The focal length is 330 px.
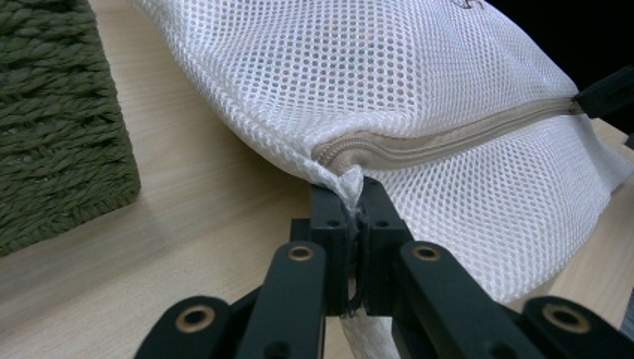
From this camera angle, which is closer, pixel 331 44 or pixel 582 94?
pixel 331 44

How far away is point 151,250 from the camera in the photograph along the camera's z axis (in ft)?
0.52

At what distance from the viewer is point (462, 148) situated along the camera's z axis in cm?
17.2

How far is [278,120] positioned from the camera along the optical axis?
0.12 m

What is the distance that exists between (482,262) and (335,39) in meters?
0.12

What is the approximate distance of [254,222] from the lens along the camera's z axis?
0.605ft

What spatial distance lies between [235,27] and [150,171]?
94 millimetres

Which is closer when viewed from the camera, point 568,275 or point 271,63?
point 271,63

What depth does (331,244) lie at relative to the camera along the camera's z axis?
3.12 inches

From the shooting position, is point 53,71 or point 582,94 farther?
point 582,94

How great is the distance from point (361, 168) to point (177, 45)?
0.11m

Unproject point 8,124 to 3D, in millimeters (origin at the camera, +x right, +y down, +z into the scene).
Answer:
(-100, -18, 105)

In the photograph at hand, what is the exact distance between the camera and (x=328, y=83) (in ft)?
0.45

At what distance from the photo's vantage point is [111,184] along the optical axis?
0.498 ft

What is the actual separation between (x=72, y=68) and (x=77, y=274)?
89mm

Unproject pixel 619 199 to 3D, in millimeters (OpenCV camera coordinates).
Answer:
(292, 19, 311)

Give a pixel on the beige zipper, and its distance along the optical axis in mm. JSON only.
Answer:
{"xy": [450, 138], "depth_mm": 166}

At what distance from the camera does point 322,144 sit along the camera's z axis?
107 millimetres
